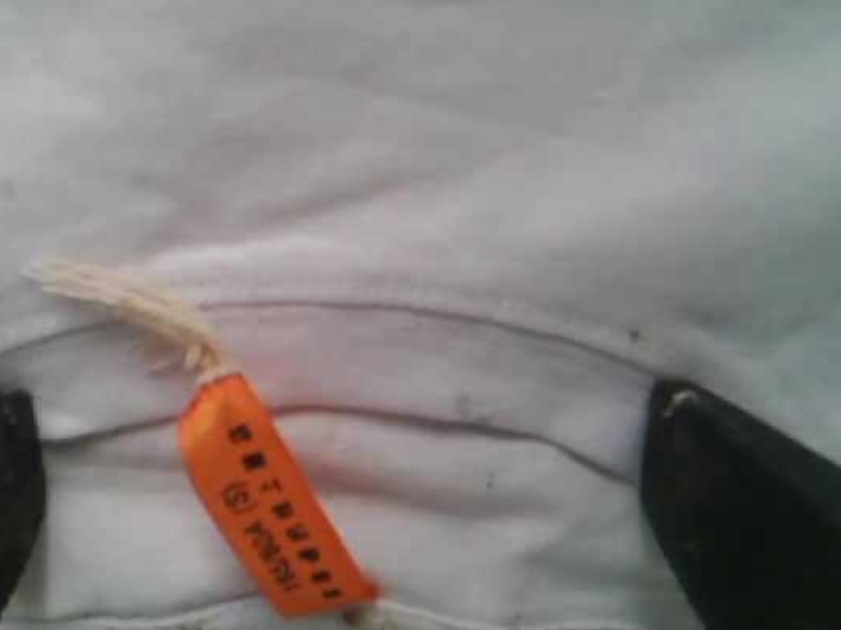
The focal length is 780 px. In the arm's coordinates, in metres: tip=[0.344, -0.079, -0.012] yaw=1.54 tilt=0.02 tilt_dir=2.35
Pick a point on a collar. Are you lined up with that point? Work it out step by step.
Collar: pixel (463, 353)
Where the gripper would land: (341, 433)
Gap right in the image ≈ 0.019 m
Gap up in the image ≈ 0.014 m
Image right, in the arm's axes = (cos(yaw), sin(yaw)) = (cos(1.54), sin(1.54)) = (0.031, 1.000)
Image up, in the arm's axes = (-sin(yaw), cos(yaw)) = (-1.000, 0.031)
Move = gap right * image right + gap up * image up = 0.019 * (0.031, 1.000) + 0.014 * (-1.000, 0.031) = (-0.013, 0.019) m
Goal = tip + move = (0.344, -0.079) + (-0.013, 0.019) = (0.331, -0.060) m
Length of the move = sqrt((-0.013)^2 + 0.019^2) = 0.023 m
Lined up (within 0.02 m)? 0.023 >= 0.02, so no
